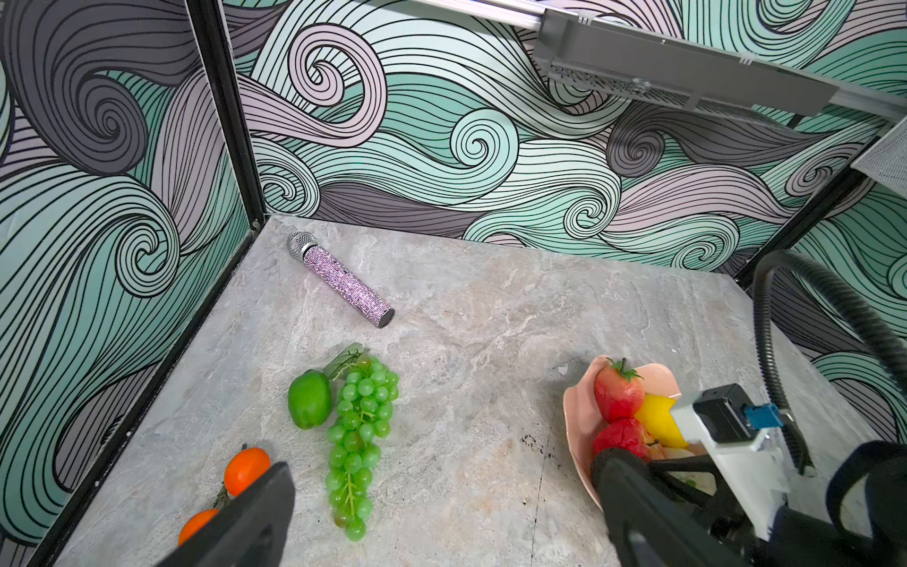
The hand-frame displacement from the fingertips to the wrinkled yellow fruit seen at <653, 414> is 273 mm right, 232 mm down and 238 mm forward.
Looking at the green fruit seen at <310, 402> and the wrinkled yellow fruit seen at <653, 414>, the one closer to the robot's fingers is the green fruit.
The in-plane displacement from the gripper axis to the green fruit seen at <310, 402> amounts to 155 mm left and 185 mm down.
